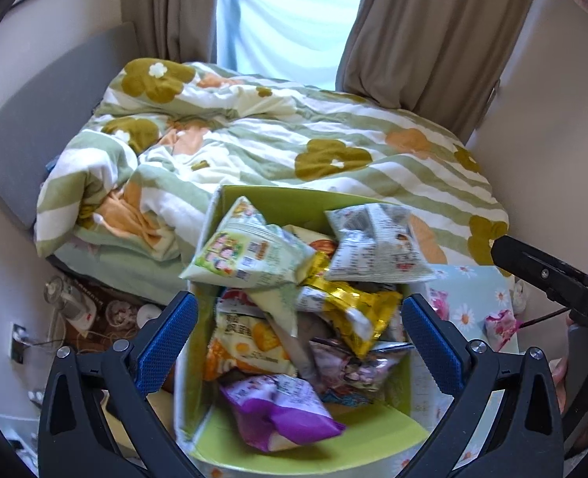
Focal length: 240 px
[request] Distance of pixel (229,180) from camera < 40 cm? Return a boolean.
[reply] false
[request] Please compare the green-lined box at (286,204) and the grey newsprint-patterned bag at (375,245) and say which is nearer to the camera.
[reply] grey newsprint-patterned bag
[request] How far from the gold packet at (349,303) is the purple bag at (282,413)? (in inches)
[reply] 5.0
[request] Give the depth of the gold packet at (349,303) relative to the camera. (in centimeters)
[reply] 23.1
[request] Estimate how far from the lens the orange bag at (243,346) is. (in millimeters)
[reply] 246
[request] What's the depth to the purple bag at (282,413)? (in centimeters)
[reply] 18.0
